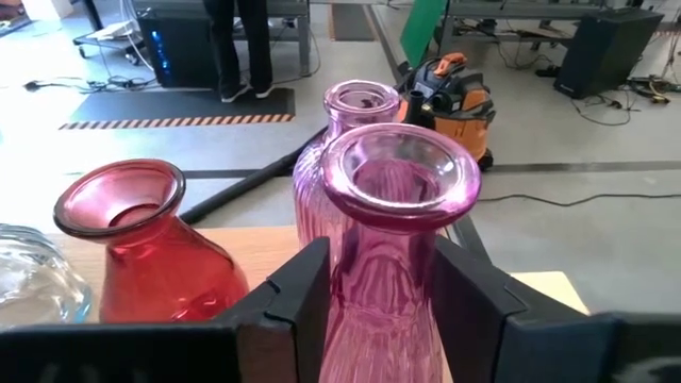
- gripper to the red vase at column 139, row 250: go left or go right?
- left
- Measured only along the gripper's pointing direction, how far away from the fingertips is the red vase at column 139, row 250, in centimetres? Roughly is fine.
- roughly 2 cm
